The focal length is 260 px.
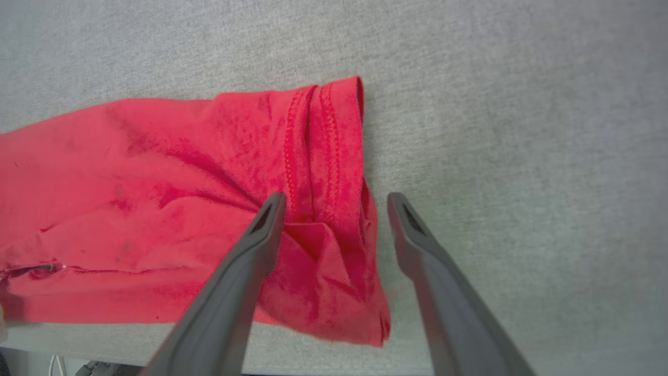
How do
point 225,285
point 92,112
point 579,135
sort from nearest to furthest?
point 225,285
point 579,135
point 92,112

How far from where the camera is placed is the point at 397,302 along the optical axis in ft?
0.429

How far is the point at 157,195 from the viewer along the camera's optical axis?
145mm

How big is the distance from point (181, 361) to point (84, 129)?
6.85 inches

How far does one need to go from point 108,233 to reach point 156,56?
11.2 centimetres

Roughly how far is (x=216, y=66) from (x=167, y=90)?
36 millimetres

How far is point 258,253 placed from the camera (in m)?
0.079

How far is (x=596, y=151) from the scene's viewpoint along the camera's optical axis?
0.110m

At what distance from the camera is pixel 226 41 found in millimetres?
145

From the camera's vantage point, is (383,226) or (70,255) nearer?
(383,226)

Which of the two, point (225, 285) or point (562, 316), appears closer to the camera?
point (225, 285)

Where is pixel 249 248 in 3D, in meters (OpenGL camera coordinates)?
(-0.026, -0.019, -0.079)

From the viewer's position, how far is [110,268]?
15.4 cm

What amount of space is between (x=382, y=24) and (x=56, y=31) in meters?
0.249

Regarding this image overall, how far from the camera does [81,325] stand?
181mm

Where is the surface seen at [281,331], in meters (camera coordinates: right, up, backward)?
(-0.031, -0.087, -0.152)

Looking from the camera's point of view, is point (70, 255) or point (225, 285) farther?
point (70, 255)

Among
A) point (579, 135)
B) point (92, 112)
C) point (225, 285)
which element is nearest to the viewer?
point (225, 285)

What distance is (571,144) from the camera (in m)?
0.112

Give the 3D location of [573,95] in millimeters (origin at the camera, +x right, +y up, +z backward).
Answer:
(109, 41, -111)

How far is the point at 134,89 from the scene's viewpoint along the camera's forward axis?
0.158 m

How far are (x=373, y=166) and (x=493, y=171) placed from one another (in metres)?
0.056
